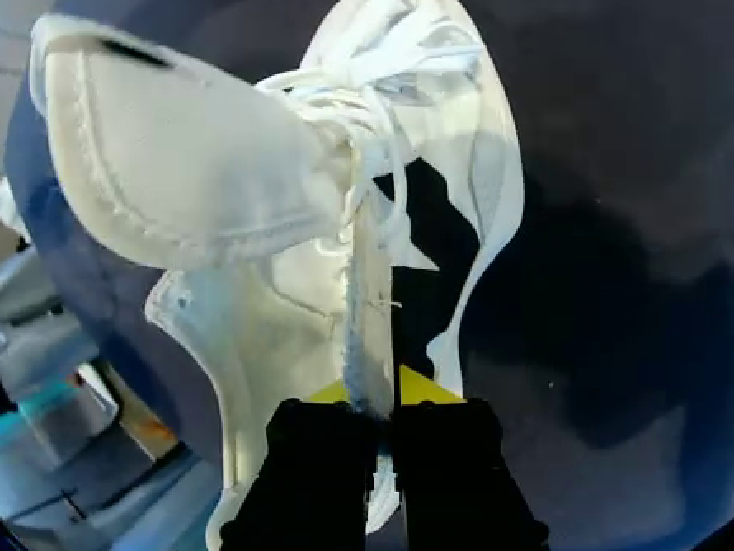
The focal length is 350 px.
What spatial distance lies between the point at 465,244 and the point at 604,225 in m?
0.096

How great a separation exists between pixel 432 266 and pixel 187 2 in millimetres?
331

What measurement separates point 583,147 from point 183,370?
1.262 ft

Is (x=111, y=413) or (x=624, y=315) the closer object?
(x=624, y=315)

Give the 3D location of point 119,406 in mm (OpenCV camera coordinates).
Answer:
(-1479, 824, 1588)

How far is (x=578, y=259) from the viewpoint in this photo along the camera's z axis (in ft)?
0.643

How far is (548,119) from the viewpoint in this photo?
0.593 feet

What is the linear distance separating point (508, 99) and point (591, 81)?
6.3 centimetres

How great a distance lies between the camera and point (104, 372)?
5.232ft

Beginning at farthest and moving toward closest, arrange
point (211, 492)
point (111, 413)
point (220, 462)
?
point (111, 413) > point (211, 492) > point (220, 462)

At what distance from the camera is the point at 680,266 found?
6.88 inches

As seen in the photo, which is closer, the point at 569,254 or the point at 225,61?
the point at 569,254

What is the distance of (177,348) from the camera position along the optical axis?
0.298m

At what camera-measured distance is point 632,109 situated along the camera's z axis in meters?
0.162

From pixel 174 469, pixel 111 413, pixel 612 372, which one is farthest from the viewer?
pixel 111 413

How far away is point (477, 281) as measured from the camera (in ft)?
0.703

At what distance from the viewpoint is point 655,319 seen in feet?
0.616

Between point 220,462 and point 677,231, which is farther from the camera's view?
point 220,462

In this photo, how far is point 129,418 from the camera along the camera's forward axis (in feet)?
5.300

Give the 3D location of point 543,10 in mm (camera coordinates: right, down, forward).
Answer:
(118, -176, 161)

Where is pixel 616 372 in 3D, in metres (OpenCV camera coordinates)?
(0.183, 0.078, 0.204)

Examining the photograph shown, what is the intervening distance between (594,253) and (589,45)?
0.144 meters

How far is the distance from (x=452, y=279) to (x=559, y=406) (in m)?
0.133
